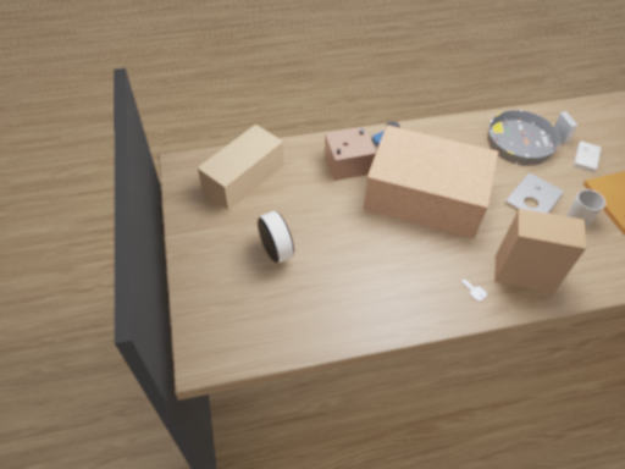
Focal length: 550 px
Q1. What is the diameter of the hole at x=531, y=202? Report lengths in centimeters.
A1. Approximately 2.9 centimeters.

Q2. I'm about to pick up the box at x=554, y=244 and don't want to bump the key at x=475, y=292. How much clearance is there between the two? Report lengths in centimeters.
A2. Approximately 3.0 centimeters.

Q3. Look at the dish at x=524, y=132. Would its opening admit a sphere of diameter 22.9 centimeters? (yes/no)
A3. No.

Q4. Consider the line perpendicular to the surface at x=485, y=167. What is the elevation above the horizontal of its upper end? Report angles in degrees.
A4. Approximately 90 deg.

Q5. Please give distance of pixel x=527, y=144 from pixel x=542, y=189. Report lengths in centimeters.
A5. Approximately 13.4 centimeters.

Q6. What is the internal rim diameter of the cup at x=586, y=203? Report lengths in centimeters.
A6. Approximately 4.6 centimeters.

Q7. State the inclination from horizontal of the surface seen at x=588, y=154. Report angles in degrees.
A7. Approximately 3 deg.

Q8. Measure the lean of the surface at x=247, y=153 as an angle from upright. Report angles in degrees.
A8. Approximately 90 deg.

